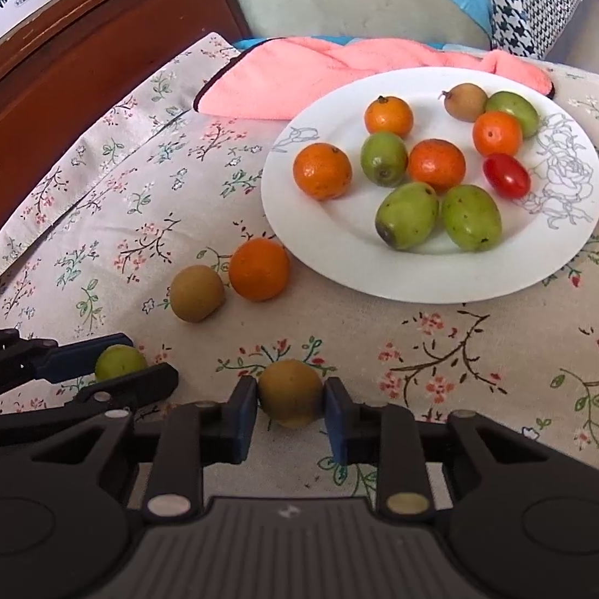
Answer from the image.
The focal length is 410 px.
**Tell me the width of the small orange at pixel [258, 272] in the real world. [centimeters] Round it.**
Probably around 3 cm.

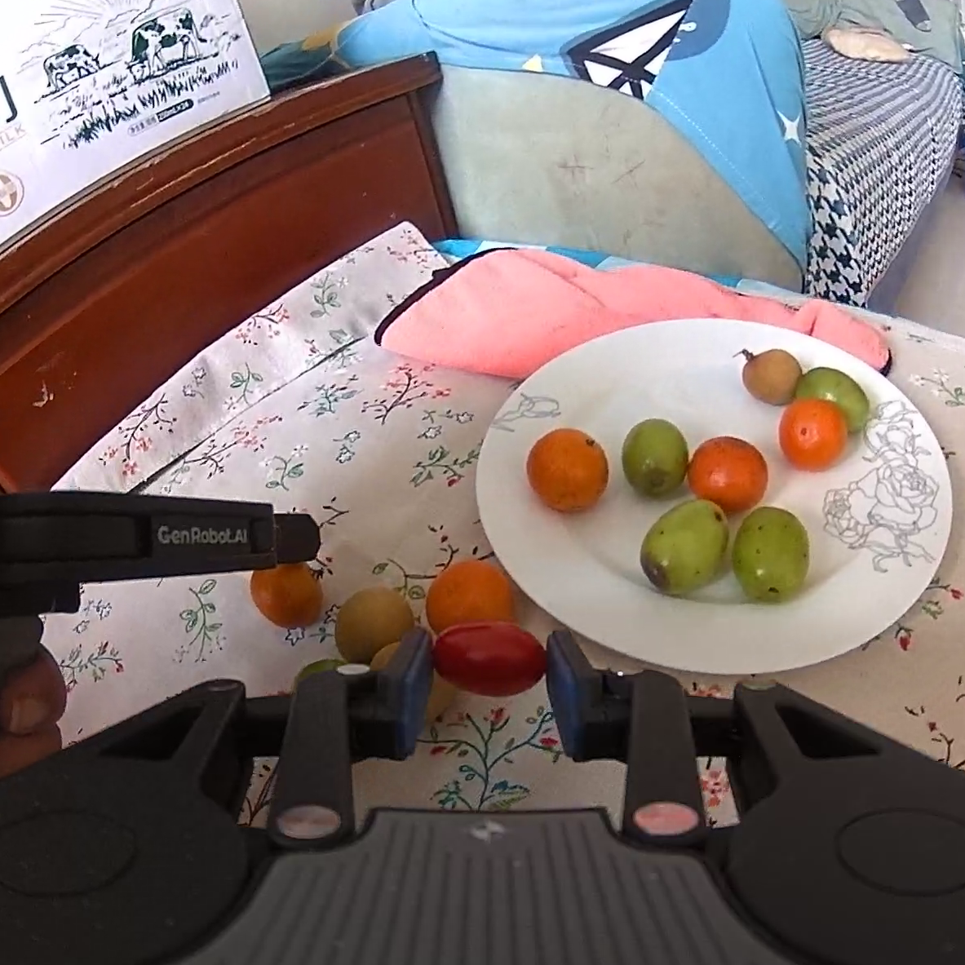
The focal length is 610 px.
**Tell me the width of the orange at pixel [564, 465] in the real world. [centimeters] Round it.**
Probably around 3 cm.

